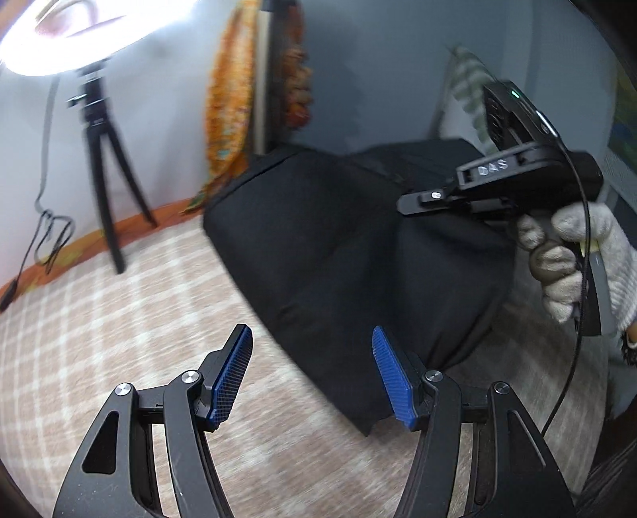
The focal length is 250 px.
Depth estimate for pixel column 129, row 117, please. -> 19.4 cm
Find the distance between pixel column 205, row 379 and the camera. -> 7.2 cm
What distance separates pixel column 129, row 117 from pixel column 188, row 130? -> 8.8 cm
Range to pixel column 189, row 302? -> 18.1 cm
Tell me the distance between the camera and pixel column 428, row 152. -> 32.4 cm
Which one is more distant from the lens: pixel column 458, row 370 or pixel column 188, row 130? -> Pixel column 188, row 130
